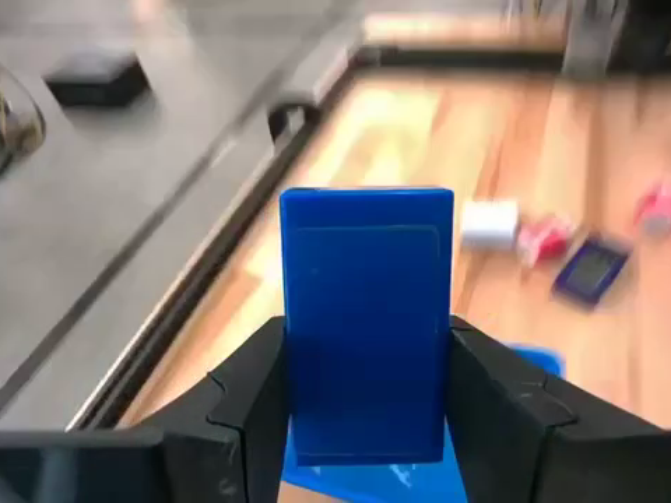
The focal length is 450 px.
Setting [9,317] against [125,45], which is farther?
[125,45]

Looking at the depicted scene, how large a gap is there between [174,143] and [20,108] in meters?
1.414

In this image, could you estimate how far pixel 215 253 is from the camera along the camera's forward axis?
0.454 meters

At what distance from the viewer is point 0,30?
381.8cm

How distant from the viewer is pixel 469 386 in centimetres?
8.3

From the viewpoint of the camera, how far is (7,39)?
3.648m

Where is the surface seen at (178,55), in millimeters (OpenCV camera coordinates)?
(-1034, -1289, 2942)

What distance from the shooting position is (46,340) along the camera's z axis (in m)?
1.527

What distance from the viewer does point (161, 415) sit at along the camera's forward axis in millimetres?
61

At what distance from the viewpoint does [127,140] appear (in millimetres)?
2337

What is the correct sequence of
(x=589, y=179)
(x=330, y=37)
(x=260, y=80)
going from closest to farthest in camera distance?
(x=589, y=179) < (x=260, y=80) < (x=330, y=37)

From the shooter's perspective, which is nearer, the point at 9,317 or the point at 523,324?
the point at 523,324

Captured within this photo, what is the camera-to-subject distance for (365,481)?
0.845 feet

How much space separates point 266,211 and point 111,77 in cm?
247.2

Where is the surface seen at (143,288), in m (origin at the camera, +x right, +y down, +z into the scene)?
(-0.693, 0.133, 1.607)

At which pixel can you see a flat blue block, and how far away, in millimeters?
(366,319), 93 millimeters

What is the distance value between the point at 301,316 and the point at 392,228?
2.6cm

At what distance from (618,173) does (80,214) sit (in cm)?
208.4
